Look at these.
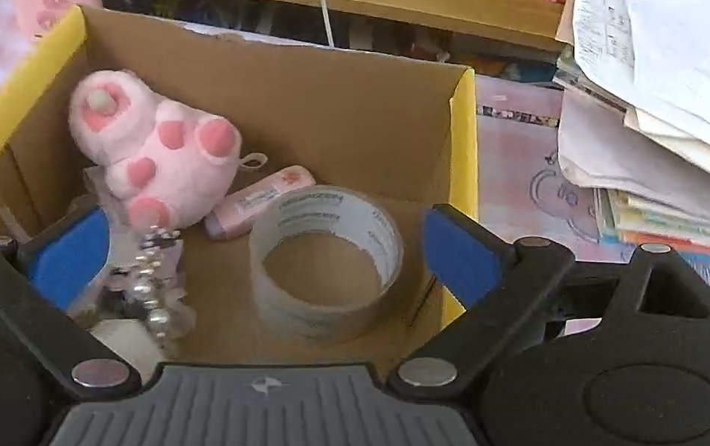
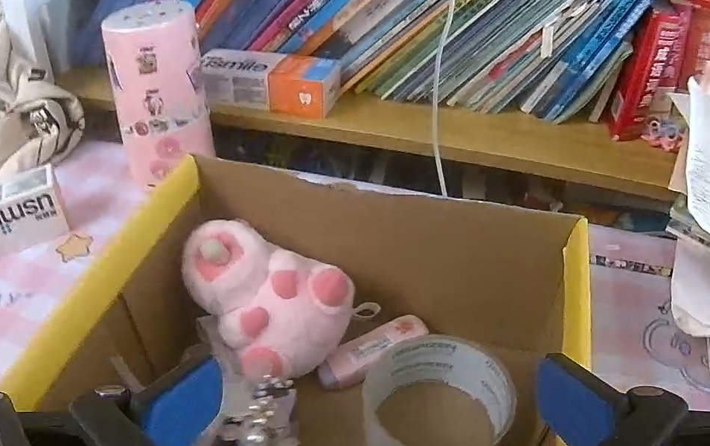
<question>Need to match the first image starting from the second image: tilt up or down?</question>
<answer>Down.</answer>
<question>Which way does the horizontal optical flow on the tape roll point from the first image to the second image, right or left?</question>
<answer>Right.</answer>
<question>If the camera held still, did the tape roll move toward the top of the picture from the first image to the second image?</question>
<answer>No.</answer>
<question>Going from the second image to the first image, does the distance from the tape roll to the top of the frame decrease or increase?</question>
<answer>Decrease.</answer>
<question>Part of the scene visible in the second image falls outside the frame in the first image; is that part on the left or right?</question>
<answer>Left.</answer>
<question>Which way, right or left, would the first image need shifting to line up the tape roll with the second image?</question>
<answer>Right.</answer>
